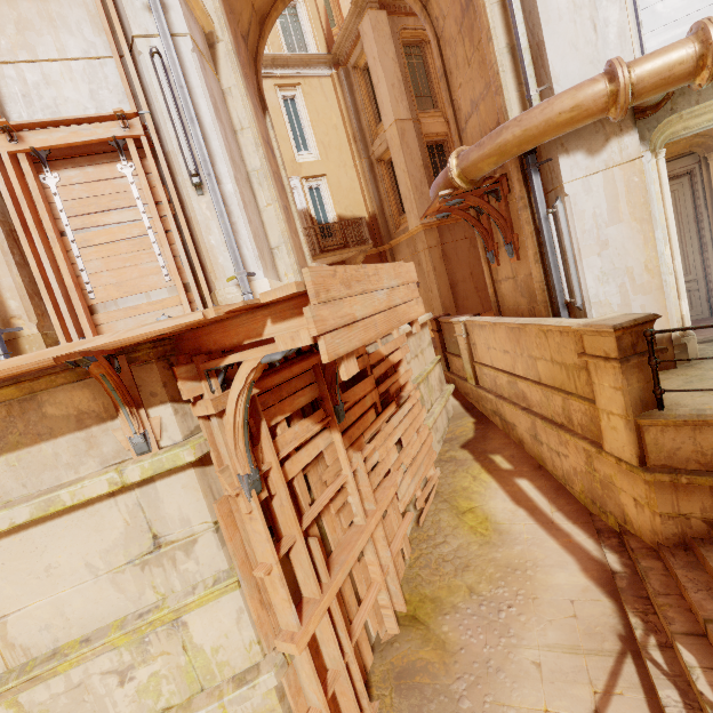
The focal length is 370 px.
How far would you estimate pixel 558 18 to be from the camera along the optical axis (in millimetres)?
5190

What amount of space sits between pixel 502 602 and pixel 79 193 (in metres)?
7.74

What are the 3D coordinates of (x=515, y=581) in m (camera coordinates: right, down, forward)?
(2.29, 3.23, 5.25)

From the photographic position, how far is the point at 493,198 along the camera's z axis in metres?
7.46

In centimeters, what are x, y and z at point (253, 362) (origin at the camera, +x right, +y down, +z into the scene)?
(-79, 5, 281)

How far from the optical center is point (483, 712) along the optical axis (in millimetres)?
3907

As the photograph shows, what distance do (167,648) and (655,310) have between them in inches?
286

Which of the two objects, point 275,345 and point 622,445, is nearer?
point 275,345

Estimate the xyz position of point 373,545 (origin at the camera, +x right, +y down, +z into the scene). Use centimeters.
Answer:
(22, 249, 482)

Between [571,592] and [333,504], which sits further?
[571,592]

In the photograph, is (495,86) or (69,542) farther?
(495,86)

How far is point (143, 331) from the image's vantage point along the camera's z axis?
2.28 m

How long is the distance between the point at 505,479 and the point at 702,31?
704 centimetres

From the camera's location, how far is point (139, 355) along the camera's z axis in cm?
302

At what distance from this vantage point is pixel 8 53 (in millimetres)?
4426

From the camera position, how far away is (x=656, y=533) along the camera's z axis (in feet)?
15.4

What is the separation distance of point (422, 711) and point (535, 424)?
4.91 meters

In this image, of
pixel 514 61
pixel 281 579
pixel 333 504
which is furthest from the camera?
pixel 514 61

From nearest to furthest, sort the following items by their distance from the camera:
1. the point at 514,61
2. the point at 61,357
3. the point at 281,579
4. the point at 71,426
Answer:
the point at 61,357 < the point at 71,426 < the point at 281,579 < the point at 514,61

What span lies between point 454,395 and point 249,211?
8.46 metres

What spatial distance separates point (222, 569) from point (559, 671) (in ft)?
12.7

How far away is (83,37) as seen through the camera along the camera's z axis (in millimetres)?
4650

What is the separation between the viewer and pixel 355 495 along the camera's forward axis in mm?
4717
